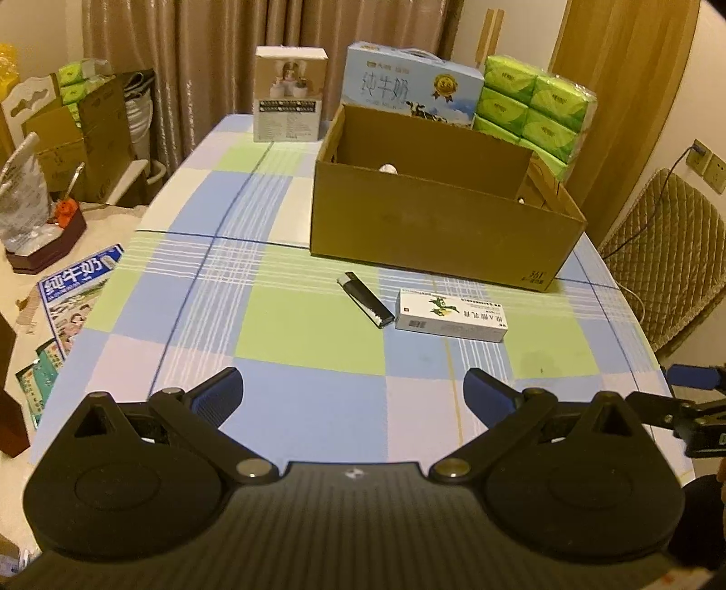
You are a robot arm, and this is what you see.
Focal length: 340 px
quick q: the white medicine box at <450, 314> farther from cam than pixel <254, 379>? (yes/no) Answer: yes
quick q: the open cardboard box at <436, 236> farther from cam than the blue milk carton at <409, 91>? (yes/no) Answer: no
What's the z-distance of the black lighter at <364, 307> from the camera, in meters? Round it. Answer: Roughly 0.37 meters.
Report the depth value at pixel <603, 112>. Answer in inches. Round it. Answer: Around 25 inches.
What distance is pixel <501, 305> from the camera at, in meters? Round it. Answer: Its depth is about 0.41 meters.
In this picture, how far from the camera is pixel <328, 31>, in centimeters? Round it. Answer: I'd say 116 centimeters.
